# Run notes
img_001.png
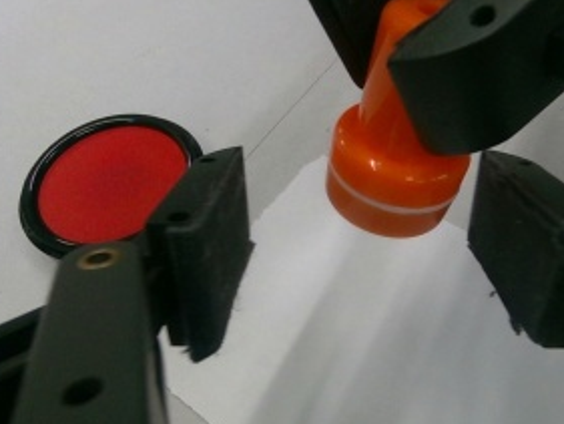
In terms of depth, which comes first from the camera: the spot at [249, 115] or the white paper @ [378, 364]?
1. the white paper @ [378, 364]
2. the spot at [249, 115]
1.
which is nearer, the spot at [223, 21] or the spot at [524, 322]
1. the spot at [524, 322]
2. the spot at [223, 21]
1.
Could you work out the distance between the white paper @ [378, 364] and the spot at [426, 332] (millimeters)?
20 mm.
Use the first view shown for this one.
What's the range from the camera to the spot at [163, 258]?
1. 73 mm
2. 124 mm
1.
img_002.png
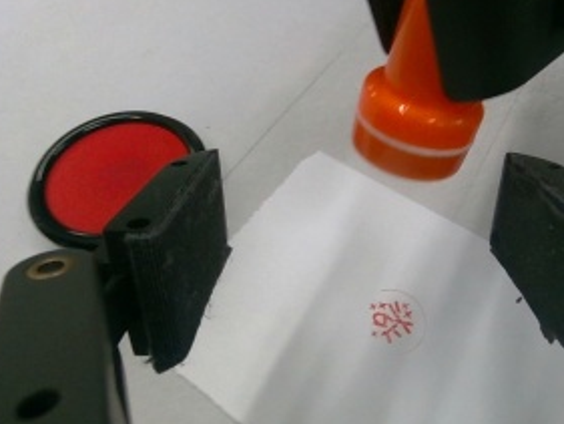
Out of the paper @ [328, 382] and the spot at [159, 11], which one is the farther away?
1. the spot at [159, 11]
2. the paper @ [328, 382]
1.
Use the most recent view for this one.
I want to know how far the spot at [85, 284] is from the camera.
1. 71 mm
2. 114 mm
1.
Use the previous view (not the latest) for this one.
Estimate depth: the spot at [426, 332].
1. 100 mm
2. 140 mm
2.
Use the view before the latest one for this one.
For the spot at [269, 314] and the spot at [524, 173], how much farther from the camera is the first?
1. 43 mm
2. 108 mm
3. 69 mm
3.
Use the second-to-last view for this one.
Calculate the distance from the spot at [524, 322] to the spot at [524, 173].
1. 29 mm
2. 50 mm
1.
